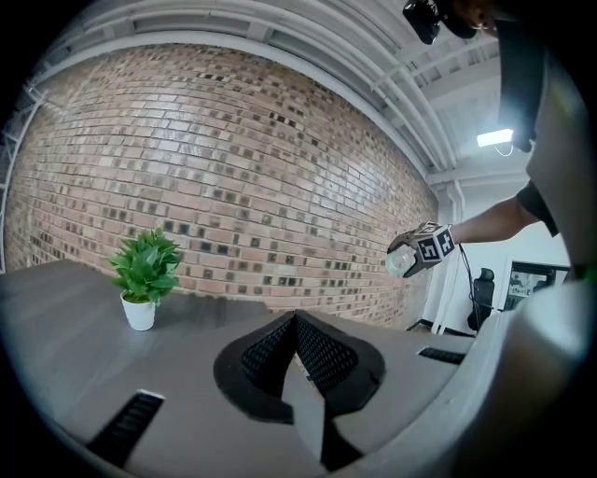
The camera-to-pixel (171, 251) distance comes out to 0.329m.
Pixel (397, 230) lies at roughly 1.219m from the camera.
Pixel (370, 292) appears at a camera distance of 1.069m.
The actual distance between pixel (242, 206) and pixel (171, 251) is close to 0.369m.
